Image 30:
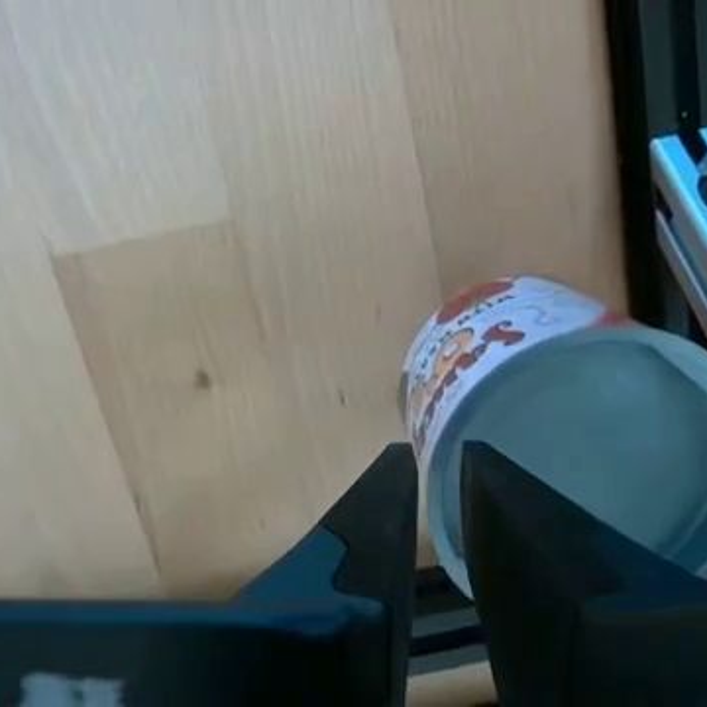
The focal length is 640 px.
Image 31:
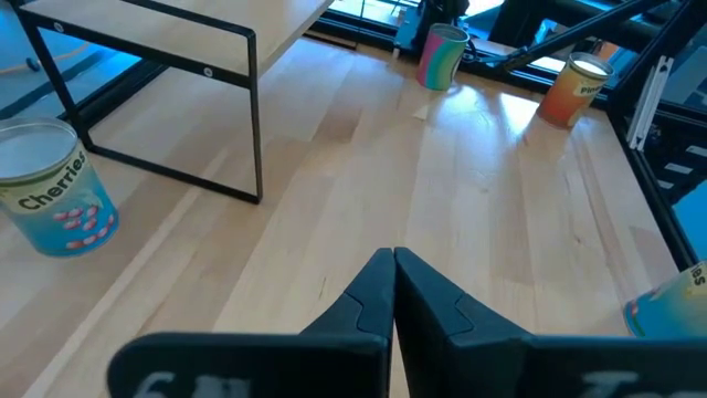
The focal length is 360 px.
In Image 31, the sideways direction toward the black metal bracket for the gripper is left.
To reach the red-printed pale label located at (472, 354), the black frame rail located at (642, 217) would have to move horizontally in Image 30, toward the left.
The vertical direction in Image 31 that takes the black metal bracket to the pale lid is down.
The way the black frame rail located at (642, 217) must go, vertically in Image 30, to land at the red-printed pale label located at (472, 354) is down.
